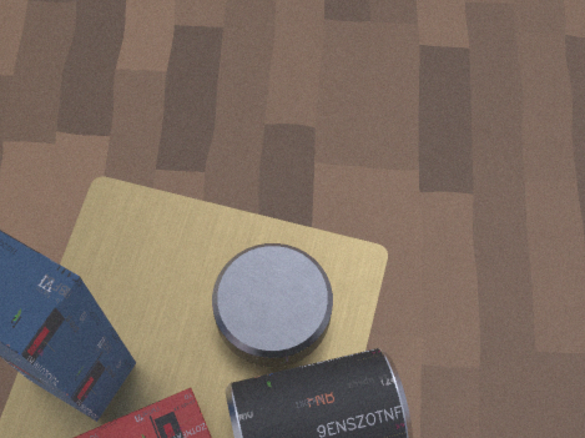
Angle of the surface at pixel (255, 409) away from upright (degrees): 75°
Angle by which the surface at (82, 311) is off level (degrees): 90°
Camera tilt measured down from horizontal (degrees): 66°
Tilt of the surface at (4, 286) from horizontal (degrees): 0°
